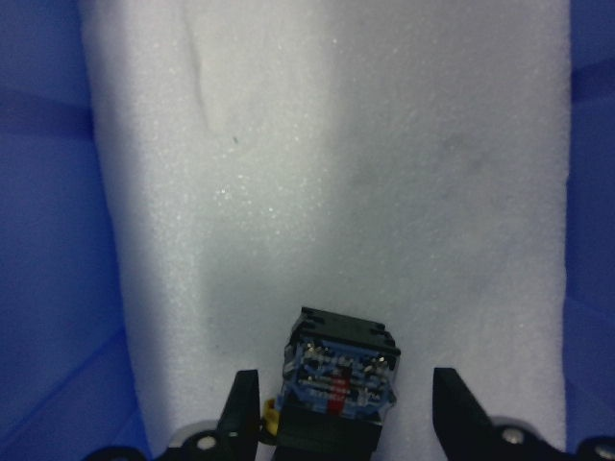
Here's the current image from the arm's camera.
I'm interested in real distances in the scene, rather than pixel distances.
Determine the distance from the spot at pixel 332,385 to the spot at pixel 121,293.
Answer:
3.3 inches
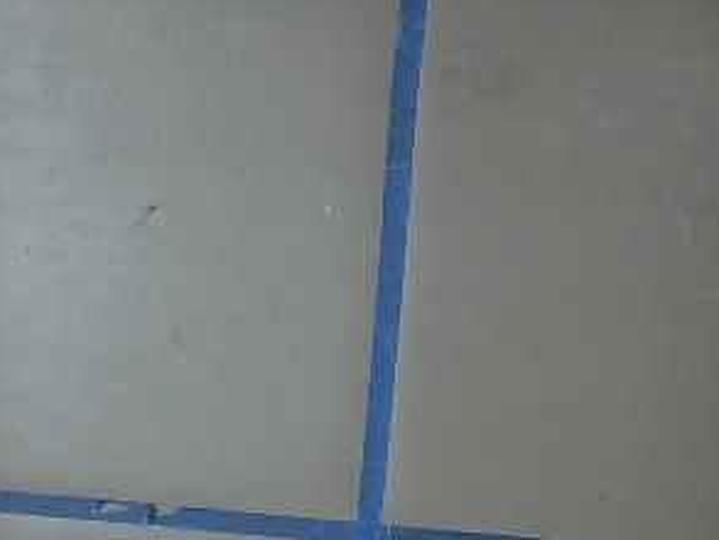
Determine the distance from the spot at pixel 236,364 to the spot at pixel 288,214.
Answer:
2.6 inches
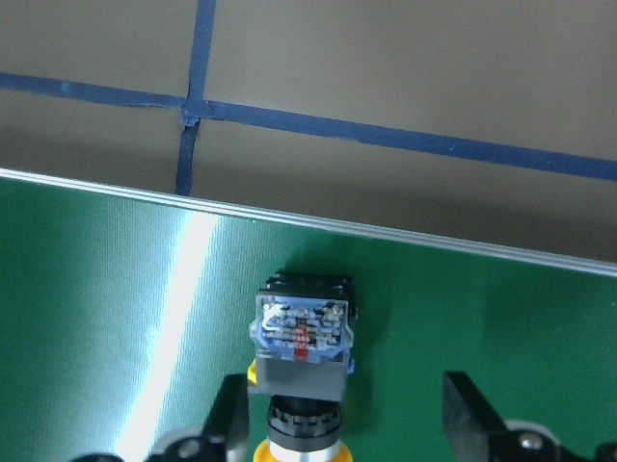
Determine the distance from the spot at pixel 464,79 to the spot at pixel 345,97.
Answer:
2.4 inches
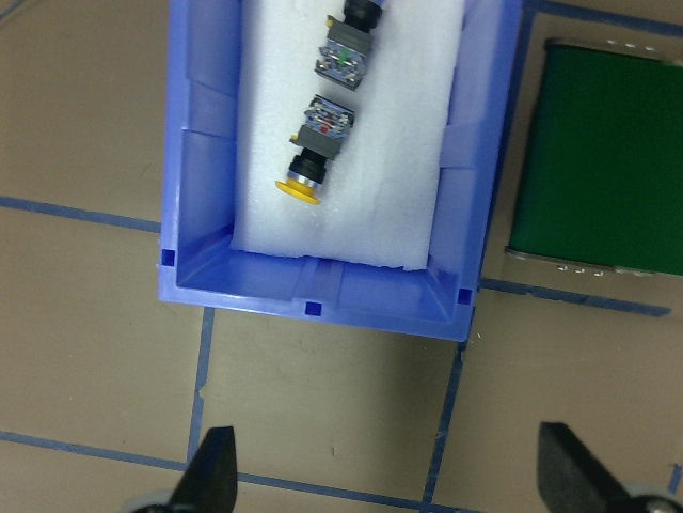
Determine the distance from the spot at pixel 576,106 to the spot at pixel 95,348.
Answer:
16.1 inches
